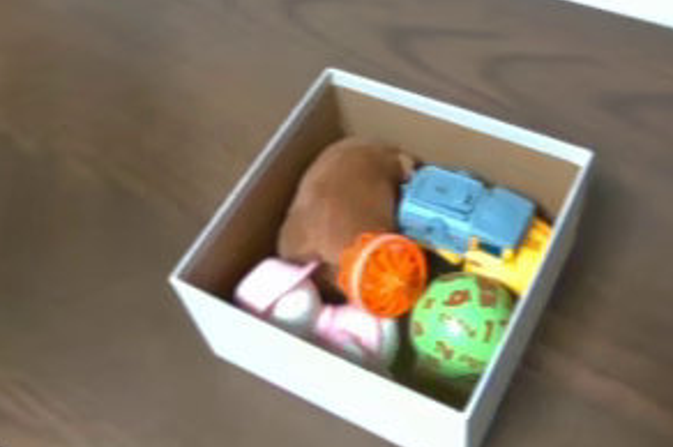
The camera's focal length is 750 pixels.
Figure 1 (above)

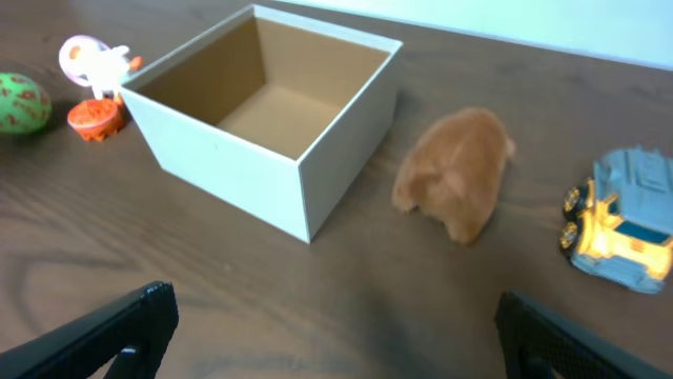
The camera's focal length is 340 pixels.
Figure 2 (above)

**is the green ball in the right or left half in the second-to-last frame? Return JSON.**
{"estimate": "right"}

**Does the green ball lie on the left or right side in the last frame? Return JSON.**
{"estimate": "left"}

